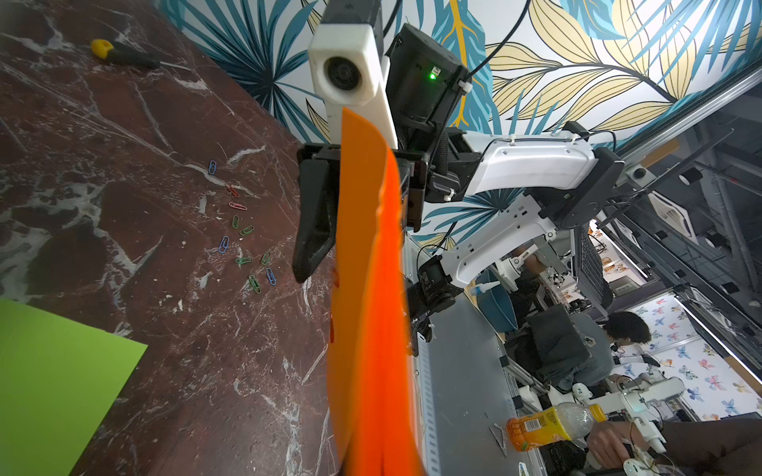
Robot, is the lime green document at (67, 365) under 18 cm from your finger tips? no
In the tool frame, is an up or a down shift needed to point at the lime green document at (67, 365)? down
